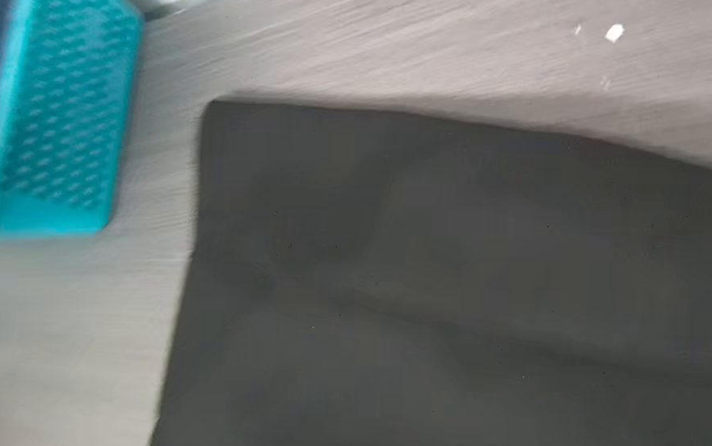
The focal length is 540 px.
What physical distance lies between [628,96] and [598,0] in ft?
0.18

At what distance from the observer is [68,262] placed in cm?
56.3

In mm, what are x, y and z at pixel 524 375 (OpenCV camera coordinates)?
(83, 70, 255)

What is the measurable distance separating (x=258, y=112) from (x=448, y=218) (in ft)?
0.63

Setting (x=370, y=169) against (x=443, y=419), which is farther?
(x=370, y=169)

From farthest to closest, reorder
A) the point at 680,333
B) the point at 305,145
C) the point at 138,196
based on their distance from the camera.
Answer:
the point at 138,196, the point at 305,145, the point at 680,333

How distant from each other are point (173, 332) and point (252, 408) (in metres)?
0.10

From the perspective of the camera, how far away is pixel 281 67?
0.43 meters

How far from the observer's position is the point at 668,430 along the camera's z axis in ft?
0.69

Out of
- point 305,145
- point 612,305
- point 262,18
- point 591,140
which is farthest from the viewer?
point 262,18

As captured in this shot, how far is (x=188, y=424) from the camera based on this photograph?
16.07 inches

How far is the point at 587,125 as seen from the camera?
261mm

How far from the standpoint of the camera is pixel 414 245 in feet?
1.03

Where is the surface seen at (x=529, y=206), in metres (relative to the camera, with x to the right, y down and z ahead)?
(0.091, -0.008, 0.273)

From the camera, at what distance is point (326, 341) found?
1.118ft

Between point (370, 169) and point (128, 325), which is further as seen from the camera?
point (128, 325)

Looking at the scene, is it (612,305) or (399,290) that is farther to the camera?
(399,290)

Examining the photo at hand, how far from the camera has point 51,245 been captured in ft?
1.94

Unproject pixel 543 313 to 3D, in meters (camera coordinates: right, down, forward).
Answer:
(0.093, 0.042, 0.255)

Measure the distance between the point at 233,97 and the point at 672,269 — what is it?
0.35 m

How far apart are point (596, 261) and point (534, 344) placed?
0.05 m

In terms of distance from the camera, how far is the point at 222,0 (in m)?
0.49

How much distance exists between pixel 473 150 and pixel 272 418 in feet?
0.66
